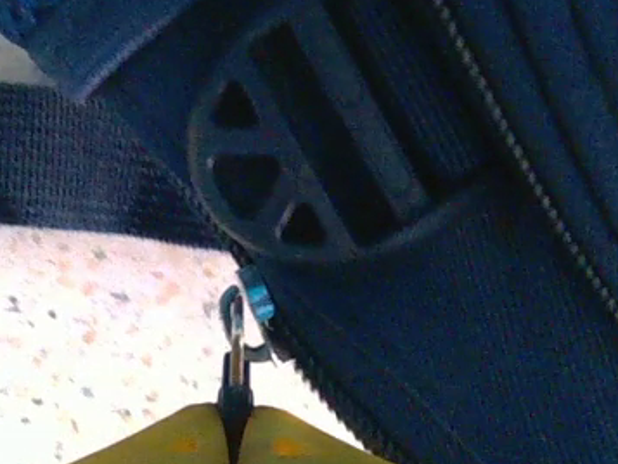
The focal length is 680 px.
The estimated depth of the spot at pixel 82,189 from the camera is 4.6 inches.
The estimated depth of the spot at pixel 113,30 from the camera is 3.2 inches.
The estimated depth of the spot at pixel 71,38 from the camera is 3.2 inches.
